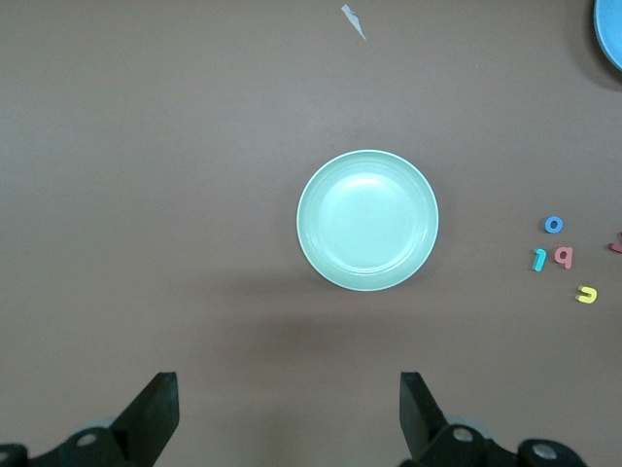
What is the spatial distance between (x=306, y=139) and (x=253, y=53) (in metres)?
0.14

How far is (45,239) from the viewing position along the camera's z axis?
0.56 metres

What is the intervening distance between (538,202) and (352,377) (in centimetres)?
37.8

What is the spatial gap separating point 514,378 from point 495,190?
0.29 metres

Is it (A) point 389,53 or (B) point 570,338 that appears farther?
(B) point 570,338

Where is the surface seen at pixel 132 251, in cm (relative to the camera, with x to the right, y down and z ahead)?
(-27.0, 2.0, 55.8)

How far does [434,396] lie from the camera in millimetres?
579

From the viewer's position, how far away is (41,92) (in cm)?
53.1

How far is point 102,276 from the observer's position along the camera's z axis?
56.4cm

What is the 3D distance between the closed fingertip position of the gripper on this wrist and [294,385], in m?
0.45

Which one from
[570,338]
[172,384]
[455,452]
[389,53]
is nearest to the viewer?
[455,452]

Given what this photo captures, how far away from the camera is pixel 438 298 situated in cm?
56.0

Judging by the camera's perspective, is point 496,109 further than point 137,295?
No

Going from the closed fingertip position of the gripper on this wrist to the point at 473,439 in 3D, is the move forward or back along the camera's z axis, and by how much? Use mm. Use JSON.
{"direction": "back", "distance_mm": 63}

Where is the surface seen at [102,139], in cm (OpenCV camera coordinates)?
(-30.5, -14.1, 53.8)

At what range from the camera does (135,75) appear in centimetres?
52.6

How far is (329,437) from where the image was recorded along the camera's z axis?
58.9 cm

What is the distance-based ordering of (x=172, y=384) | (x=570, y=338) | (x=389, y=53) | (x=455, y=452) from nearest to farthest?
(x=455, y=452)
(x=172, y=384)
(x=389, y=53)
(x=570, y=338)

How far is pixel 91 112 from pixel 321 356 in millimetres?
489

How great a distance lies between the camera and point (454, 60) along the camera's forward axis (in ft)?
1.70

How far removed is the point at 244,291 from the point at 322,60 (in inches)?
13.68

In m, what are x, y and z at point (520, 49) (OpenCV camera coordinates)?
(0.284, -0.259, 0.514)

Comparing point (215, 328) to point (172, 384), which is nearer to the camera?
point (172, 384)

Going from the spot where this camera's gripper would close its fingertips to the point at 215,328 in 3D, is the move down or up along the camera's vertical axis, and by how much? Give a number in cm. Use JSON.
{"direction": "down", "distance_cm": 7.5}

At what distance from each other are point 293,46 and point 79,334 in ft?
1.75

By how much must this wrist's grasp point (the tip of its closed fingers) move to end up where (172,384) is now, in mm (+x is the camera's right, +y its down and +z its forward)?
(-45, -5, -19)

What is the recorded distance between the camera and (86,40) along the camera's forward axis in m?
0.52
